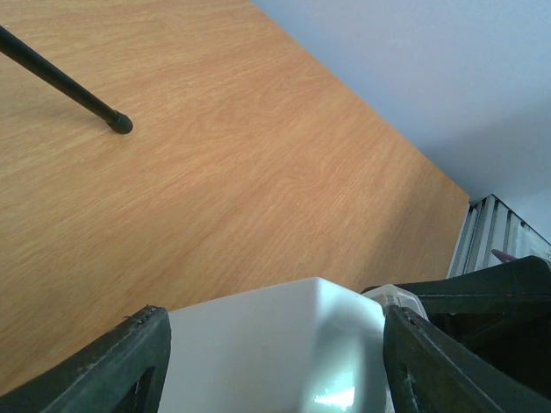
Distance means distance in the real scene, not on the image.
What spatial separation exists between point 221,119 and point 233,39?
0.18 metres

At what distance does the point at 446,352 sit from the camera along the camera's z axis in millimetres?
65

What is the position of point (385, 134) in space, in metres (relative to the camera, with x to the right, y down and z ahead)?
(0.184, -0.120, 0.572)

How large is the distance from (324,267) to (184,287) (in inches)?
5.82

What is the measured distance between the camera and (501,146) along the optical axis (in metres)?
0.56

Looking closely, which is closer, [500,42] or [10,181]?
[10,181]

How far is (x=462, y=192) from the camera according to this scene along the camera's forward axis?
0.58m

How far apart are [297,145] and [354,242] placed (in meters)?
0.15

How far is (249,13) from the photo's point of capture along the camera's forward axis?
0.59 meters

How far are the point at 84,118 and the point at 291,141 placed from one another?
239 millimetres

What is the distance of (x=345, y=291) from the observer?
0.10m

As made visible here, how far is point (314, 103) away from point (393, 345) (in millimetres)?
479

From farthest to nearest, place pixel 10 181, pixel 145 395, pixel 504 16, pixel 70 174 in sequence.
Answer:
pixel 504 16, pixel 70 174, pixel 10 181, pixel 145 395

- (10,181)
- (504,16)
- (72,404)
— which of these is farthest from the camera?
(504,16)

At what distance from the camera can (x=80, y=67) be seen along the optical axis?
14.15 inches

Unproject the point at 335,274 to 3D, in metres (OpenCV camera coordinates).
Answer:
(0.064, 0.071, 0.364)

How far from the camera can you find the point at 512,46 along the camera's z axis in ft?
1.57

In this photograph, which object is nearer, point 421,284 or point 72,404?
point 72,404

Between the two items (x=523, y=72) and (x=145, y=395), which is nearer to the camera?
(x=145, y=395)

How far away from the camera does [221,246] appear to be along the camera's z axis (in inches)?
12.66

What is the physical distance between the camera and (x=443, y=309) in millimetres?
135

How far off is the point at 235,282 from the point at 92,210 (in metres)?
0.14

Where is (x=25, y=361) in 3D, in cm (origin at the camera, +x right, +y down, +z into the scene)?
(-15.8, 9.8, 21.6)
